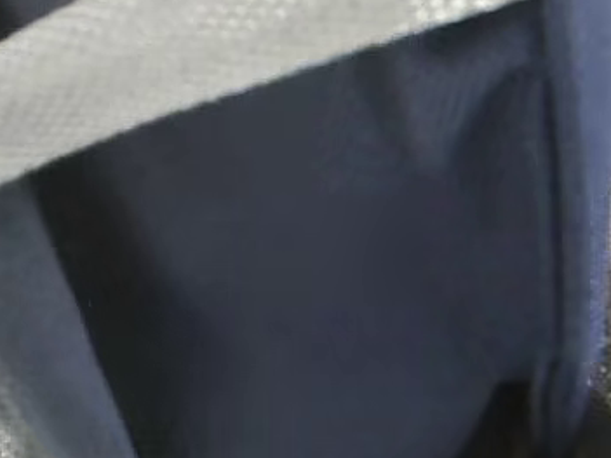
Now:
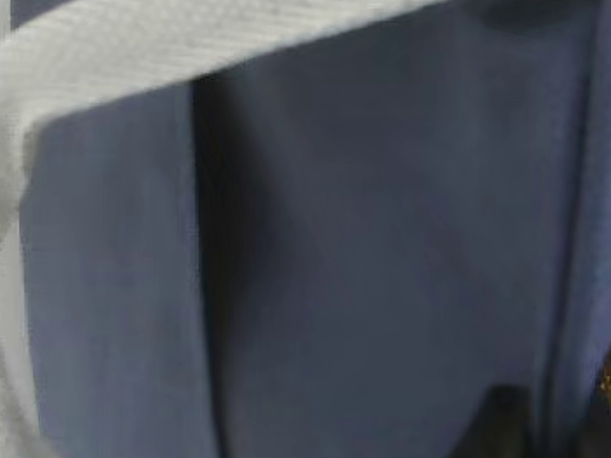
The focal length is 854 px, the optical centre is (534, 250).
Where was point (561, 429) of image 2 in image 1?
on the gripper
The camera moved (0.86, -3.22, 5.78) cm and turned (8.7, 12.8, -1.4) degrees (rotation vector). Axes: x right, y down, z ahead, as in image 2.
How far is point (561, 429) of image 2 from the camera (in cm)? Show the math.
In image 1: it moves with the camera, so can't triangulate
Estimated depth ≈ 10.5 cm
